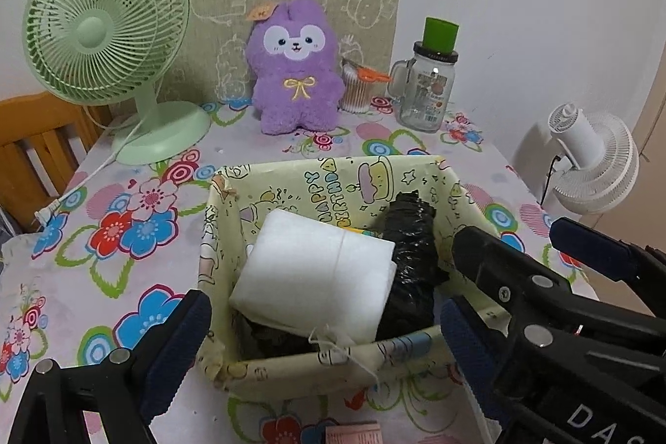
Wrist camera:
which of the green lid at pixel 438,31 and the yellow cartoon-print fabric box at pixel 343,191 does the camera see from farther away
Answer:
The more distant is the green lid.
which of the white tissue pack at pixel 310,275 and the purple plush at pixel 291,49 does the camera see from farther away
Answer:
The more distant is the purple plush.
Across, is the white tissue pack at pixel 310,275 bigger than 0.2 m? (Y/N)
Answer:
N
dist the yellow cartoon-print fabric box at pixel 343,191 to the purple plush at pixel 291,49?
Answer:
Around 10.1 in.
